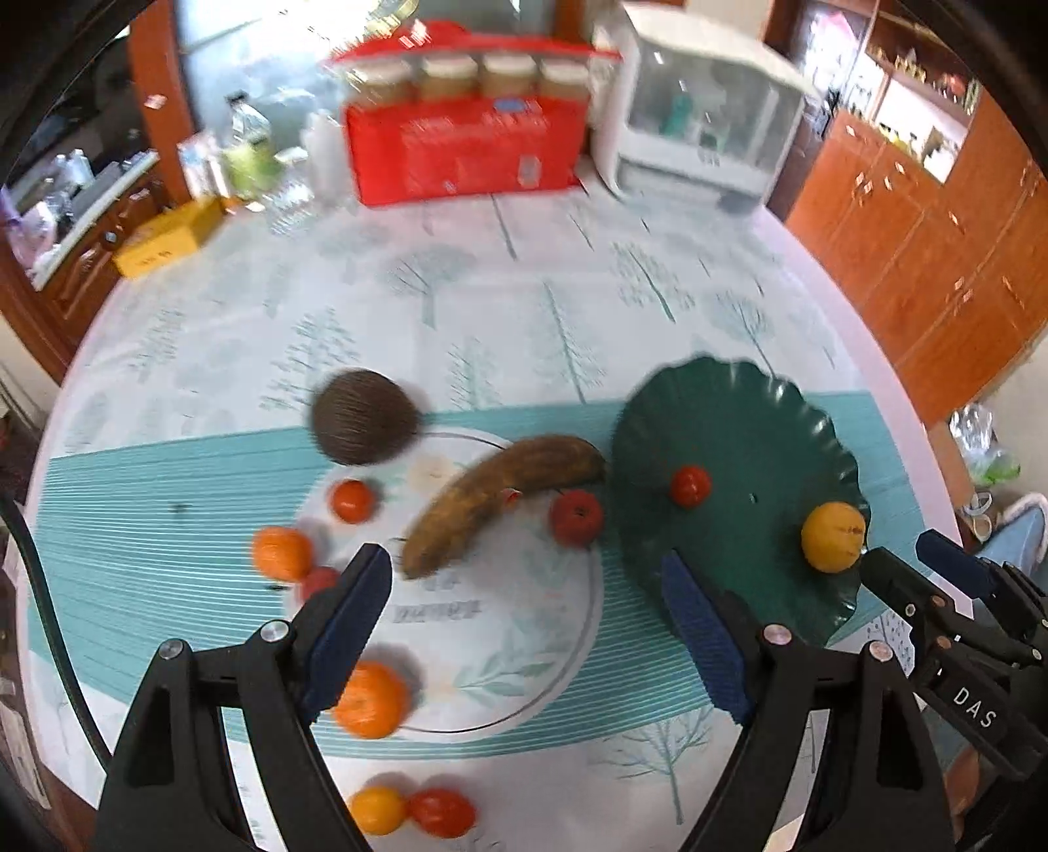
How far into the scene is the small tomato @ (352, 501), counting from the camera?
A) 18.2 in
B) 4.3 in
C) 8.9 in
C)
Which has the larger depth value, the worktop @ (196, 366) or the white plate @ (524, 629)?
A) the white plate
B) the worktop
B)
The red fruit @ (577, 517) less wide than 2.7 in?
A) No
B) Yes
B)
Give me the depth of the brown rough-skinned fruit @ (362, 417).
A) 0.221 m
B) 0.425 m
A)
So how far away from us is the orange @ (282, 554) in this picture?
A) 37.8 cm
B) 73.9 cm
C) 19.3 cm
C)
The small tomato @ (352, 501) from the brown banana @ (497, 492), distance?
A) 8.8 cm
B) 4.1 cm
A)
